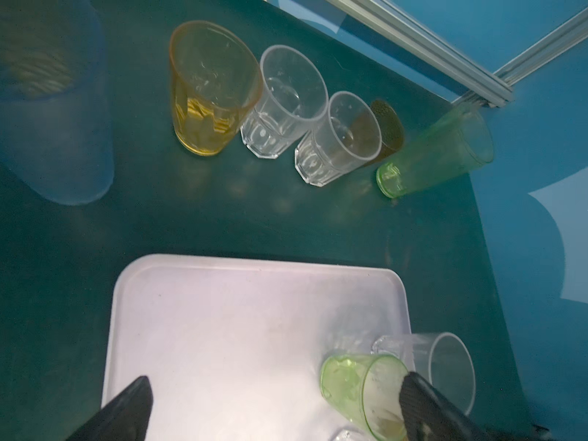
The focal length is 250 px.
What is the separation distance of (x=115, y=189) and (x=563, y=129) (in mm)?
796

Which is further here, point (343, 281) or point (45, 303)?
point (343, 281)

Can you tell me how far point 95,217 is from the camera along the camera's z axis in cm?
21.5

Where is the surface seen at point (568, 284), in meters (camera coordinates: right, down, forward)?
(0.543, 0.120, 0.524)

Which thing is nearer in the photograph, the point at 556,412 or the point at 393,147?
the point at 393,147

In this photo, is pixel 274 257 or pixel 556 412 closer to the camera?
pixel 274 257

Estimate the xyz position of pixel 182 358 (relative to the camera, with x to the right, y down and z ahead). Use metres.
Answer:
(-0.105, 0.121, 0.216)

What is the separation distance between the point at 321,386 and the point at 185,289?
18.8 centimetres

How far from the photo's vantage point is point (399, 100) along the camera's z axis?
56.2 cm

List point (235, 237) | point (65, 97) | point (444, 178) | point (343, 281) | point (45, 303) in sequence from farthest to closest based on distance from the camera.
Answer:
point (444, 178), point (343, 281), point (235, 237), point (45, 303), point (65, 97)

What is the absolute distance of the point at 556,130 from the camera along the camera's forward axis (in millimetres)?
563

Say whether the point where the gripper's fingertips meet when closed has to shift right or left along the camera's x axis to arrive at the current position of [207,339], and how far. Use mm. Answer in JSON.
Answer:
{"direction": "left", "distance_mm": 79}

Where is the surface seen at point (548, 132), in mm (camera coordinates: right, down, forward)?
(529, -170, 575)

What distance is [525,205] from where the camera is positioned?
0.583 metres

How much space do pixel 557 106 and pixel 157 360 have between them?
2.720ft

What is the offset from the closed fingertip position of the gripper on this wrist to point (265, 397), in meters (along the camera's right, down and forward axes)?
(-0.023, 0.116, 0.156)

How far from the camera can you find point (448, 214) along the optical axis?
1.777 ft

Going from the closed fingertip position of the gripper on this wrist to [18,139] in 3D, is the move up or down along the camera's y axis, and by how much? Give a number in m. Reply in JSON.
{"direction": "up", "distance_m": 0.096}

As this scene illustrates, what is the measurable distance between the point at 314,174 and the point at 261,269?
141 millimetres

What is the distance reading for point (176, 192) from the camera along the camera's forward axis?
260 millimetres

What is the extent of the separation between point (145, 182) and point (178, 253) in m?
0.076

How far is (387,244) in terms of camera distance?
16.33 inches

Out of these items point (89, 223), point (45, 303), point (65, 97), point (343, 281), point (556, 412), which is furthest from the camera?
point (556, 412)

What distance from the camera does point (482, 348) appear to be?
1.574 feet

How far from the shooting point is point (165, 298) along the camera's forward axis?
223 millimetres

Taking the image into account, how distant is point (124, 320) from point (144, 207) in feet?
0.333

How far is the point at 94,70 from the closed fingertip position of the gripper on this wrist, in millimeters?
165
